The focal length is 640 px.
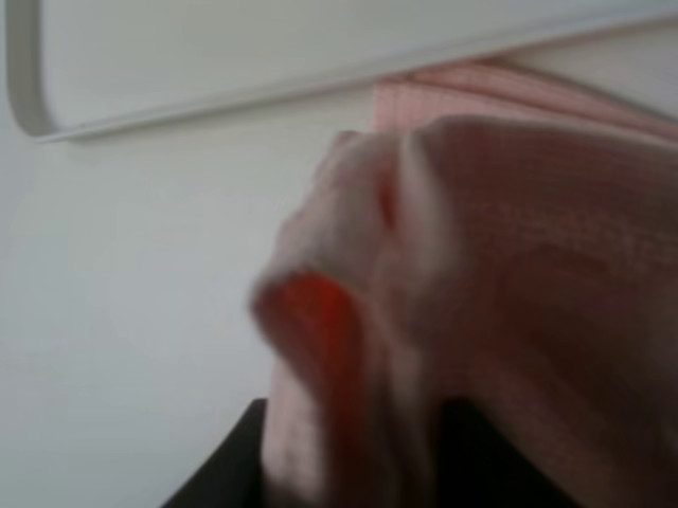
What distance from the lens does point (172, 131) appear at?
0.823 ft

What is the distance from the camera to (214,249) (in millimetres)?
233

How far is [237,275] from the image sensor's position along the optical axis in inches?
8.83

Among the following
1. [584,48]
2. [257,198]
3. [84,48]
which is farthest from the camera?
[84,48]

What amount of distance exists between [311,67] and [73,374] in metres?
0.197

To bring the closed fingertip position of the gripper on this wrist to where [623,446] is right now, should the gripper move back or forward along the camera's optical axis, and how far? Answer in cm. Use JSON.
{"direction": "back", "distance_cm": 2.3}

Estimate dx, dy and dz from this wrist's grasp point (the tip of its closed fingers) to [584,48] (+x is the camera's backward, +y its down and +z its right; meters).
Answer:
(-0.024, -0.078, 0.050)

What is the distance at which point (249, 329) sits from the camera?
22.0cm

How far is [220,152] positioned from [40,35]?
0.147 meters

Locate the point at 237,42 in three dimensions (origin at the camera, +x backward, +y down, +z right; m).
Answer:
(-0.223, -0.075, -0.034)

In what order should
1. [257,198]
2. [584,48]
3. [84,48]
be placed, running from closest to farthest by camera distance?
[584,48] → [257,198] → [84,48]

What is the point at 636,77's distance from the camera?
0.450 feet

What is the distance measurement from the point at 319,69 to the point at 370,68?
0.071 ft

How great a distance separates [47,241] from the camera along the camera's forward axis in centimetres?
32.5

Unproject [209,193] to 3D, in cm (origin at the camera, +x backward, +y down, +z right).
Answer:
(-23.6, -2.4, -4.7)

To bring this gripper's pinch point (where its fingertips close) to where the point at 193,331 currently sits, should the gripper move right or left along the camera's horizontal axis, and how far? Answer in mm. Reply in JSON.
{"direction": "left", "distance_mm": 59}

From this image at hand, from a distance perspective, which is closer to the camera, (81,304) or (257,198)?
(257,198)

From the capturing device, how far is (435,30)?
16.8 centimetres

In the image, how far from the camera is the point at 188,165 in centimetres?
24.5

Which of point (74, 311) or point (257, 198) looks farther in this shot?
point (74, 311)

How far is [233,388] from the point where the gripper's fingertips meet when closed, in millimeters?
114

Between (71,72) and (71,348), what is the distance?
0.432ft

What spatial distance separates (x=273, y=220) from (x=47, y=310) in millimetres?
174

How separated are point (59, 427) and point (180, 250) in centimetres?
13.4

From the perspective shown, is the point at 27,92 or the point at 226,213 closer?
the point at 226,213

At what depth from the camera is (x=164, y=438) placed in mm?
254

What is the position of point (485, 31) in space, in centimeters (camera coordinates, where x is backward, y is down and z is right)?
(-15.8, -5.6, 3.6)
